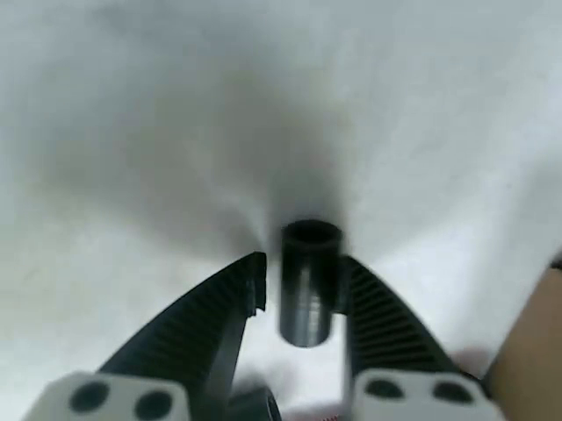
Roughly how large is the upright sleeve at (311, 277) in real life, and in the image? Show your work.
True size ≈ 3.9 cm
Edges: (310, 347), (313, 219)
Size in pixels = √((313 - 310)² + (347 - 219)²) = 128 px
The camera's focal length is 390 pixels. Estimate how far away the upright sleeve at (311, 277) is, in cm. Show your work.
Depth = focal length · true size / size in pixels = 390 · 3.9 / 128 = 11.9 cm
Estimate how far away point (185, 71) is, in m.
0.099
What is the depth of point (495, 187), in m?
0.119
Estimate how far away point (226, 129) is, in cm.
10.5
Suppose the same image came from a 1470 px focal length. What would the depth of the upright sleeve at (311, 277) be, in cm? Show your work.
Depth = focal length · true size / size in pixels = 1470 · 3.9 / 128 = 44.8 cm
